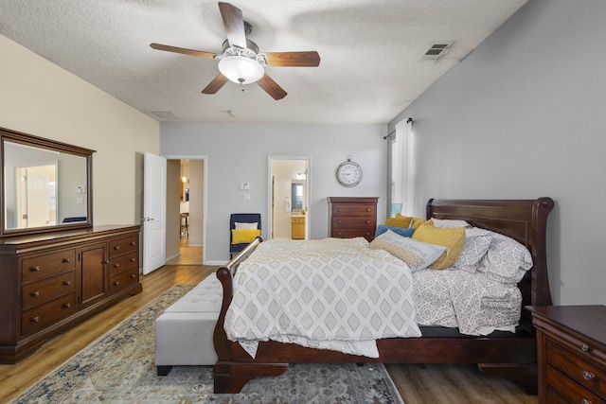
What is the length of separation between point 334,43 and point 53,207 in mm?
3402

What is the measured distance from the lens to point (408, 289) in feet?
5.77

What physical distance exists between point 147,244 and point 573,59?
5.33m

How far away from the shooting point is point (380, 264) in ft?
6.04

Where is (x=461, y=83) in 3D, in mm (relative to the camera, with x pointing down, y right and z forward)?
(-1239, 1660, 2766)

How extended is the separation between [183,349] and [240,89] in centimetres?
304

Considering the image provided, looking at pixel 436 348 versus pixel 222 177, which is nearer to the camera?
pixel 436 348

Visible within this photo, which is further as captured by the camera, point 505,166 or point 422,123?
point 422,123

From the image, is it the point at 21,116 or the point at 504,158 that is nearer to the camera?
the point at 504,158

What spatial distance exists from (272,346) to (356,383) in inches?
25.8

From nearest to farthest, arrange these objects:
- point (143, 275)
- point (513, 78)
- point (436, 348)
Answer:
point (436, 348) → point (513, 78) → point (143, 275)

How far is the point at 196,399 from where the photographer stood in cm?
168

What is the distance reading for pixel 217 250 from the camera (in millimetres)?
5090

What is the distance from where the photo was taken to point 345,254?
2182mm

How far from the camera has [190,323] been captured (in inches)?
73.4

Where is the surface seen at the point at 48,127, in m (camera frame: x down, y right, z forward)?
(-0.82, -2.79, 2.90)

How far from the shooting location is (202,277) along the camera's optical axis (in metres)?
4.30

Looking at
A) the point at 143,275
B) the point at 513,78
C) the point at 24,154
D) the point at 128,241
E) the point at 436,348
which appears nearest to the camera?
the point at 436,348

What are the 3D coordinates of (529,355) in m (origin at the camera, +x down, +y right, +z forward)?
(1.02, 1.52, 1.77)

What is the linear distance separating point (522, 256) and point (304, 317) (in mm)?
1513

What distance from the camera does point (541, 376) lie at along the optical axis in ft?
4.26

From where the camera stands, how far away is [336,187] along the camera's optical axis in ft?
16.7

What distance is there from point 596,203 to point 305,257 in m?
1.76
